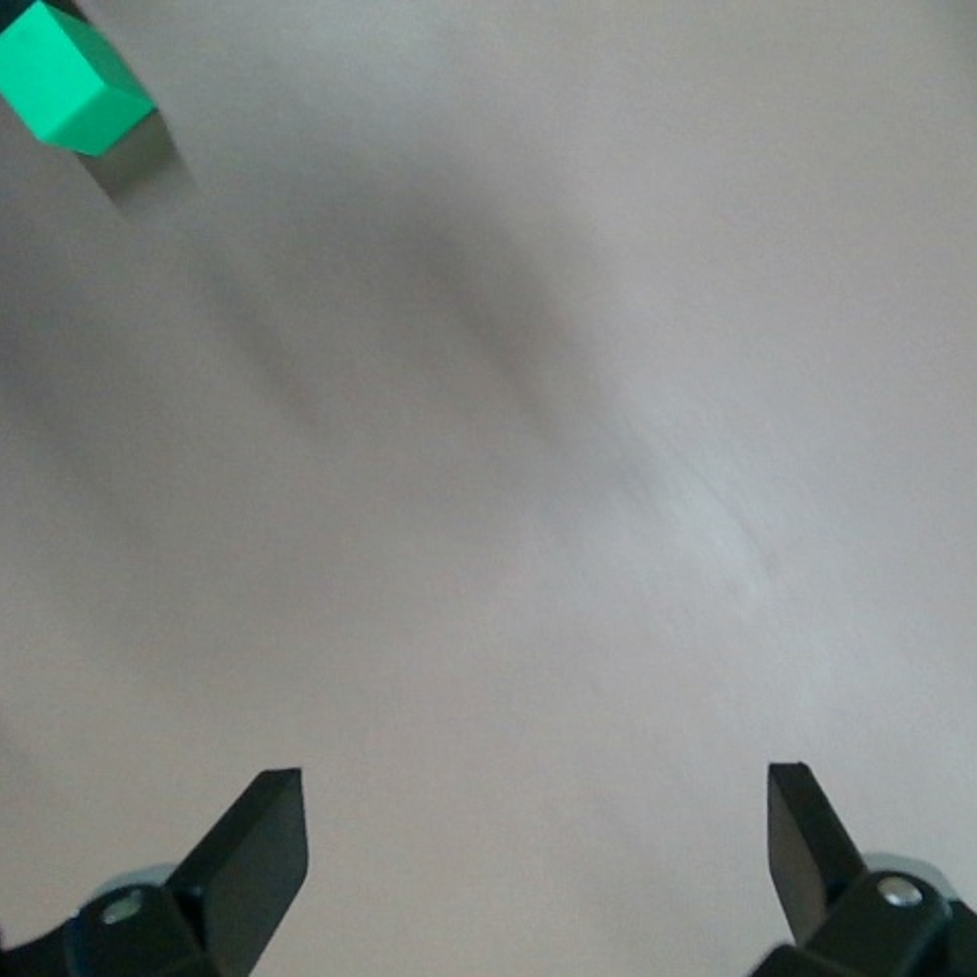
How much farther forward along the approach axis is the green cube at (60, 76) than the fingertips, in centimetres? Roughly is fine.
15 centimetres in the pointing direction.
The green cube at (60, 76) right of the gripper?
Nope
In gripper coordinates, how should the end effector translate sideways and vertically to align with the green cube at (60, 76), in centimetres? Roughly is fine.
It's 18 centimetres left and 20 centimetres up in the gripper's frame.
